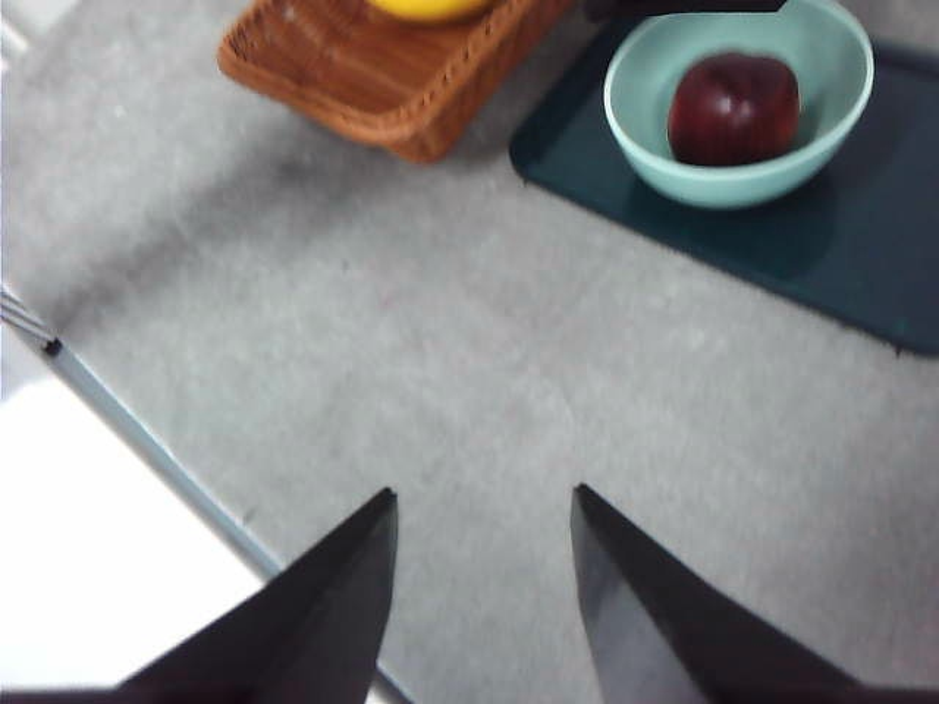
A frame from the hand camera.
**How far forward of the tool tip is the green bowl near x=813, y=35, along the tool axis?**
0.258 m

**How far forward of the tool tip is the dark tray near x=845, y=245, along the tool axis?**
0.215 m

**How far forward of the tool tip is the apple, along the tool axis?**
0.228 m

**Shift the hand to face the apple: how much over and up or down?**
0.119 m right and 0.066 m up

**Looking at the image, how far left or right of the fingertips is the green bowl?**
0.164 m right

**How far across, left or right, is the dark tray from the jaws?**
0.176 m right

